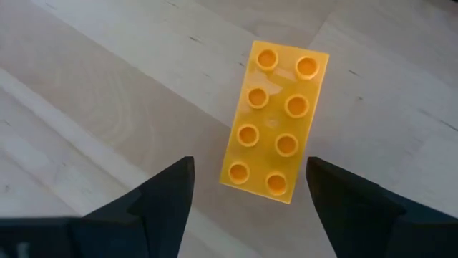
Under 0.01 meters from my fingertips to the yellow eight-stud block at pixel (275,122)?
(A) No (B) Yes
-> A
